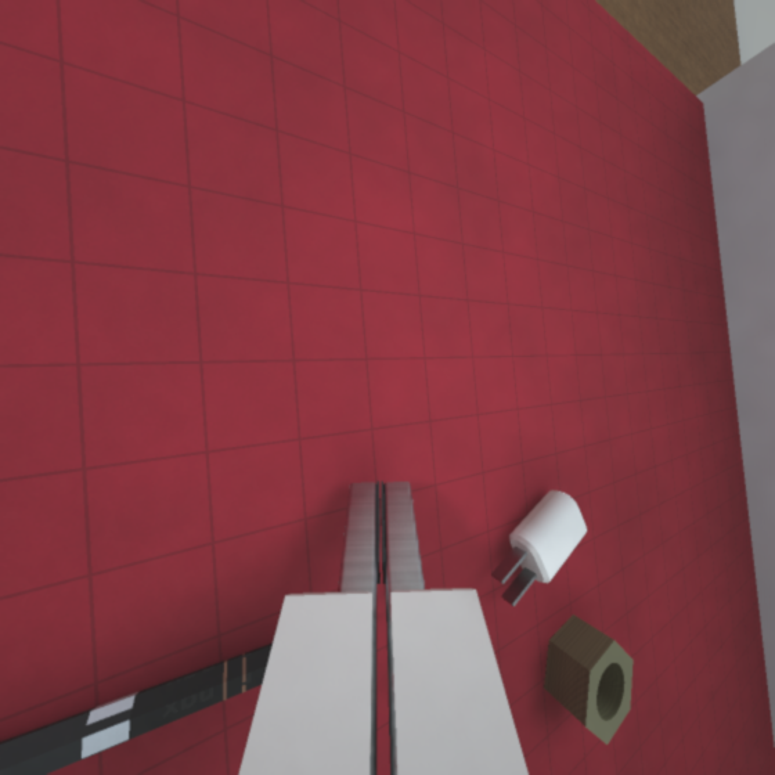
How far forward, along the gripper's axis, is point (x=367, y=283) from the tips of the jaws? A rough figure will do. 46mm
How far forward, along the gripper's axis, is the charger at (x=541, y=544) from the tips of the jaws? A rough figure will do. 6mm
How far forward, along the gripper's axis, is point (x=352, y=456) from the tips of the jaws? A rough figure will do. 9mm
